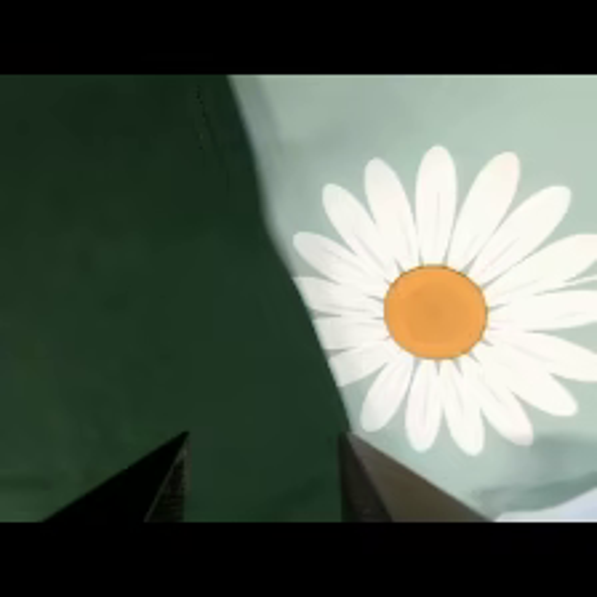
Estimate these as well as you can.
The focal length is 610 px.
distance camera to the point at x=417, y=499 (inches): 5.6
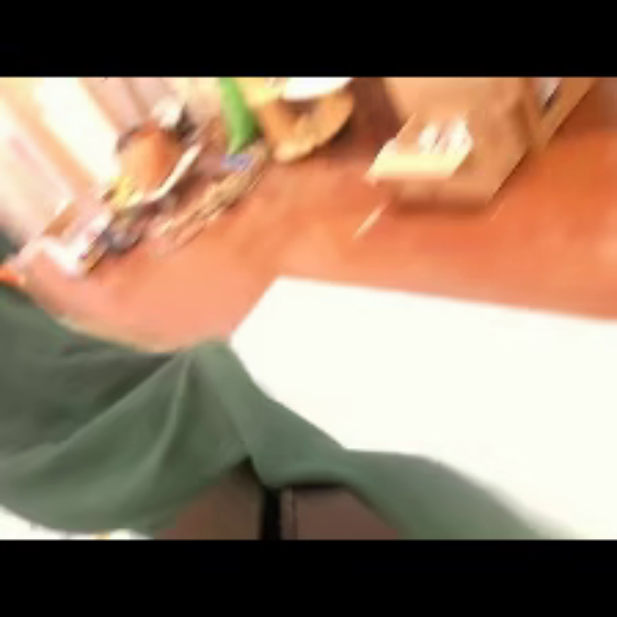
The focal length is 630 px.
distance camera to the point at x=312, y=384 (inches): 34.4
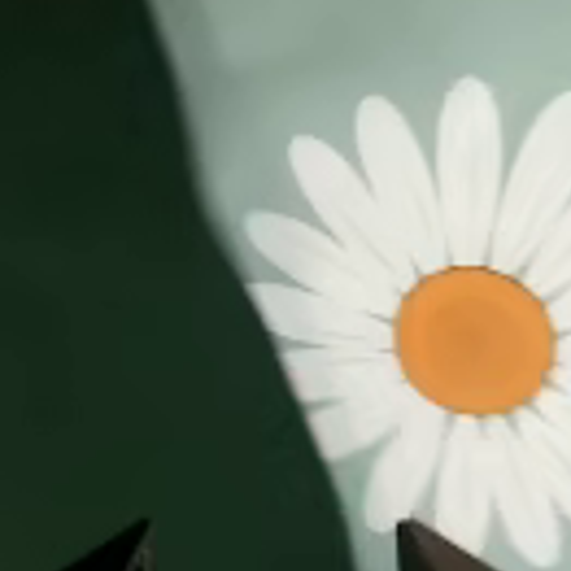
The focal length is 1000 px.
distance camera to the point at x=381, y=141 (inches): 8.9
